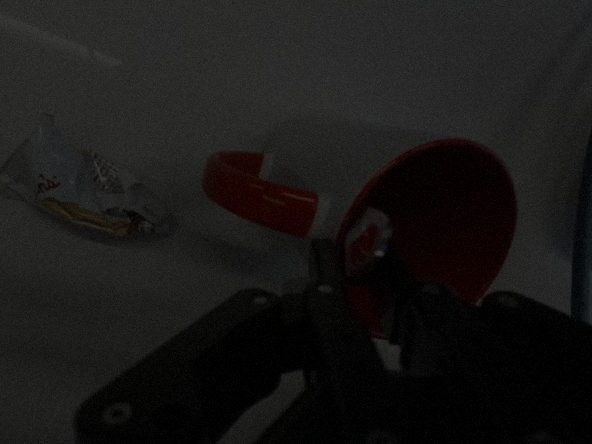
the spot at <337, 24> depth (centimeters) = 25.5
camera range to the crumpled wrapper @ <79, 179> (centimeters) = 22.1
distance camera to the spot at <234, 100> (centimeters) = 25.6
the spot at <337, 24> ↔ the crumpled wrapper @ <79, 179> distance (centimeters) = 16.3
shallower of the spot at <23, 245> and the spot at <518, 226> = spot at <23, 245>
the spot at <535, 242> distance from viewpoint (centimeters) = 35.4
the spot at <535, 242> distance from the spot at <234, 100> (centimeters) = 25.1
